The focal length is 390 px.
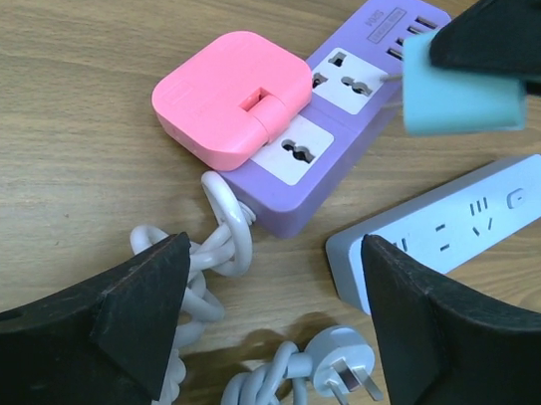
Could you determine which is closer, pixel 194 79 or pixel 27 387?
pixel 27 387

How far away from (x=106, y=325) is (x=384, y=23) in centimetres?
20.1

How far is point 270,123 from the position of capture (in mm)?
166

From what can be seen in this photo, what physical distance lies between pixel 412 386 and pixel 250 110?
0.120m

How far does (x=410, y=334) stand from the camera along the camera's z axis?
0.302 ft

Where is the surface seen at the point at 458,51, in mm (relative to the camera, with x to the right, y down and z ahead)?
(67, -54, 133)

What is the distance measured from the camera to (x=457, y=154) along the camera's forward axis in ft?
0.893

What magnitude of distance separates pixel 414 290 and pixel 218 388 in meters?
0.144

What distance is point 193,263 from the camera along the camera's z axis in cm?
17.1

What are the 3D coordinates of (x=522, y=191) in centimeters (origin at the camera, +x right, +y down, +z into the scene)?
(16.6, -0.7, 24.7)

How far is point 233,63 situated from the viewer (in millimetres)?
175

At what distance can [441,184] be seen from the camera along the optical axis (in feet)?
0.866

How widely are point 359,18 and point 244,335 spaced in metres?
0.184

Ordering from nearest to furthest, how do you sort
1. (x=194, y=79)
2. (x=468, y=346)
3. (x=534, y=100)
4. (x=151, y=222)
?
(x=468, y=346) < (x=194, y=79) < (x=151, y=222) < (x=534, y=100)

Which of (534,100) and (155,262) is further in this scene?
(534,100)

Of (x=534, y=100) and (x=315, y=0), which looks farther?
(x=534, y=100)

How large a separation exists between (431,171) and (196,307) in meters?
0.182

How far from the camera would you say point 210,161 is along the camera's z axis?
0.552ft

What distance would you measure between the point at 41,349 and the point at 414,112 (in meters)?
0.143

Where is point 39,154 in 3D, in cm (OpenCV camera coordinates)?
(-10.4, -2.2, 17.9)

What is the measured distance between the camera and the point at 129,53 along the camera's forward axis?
0.197 m

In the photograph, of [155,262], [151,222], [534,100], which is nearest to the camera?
[155,262]

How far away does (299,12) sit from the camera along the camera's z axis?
23.5cm
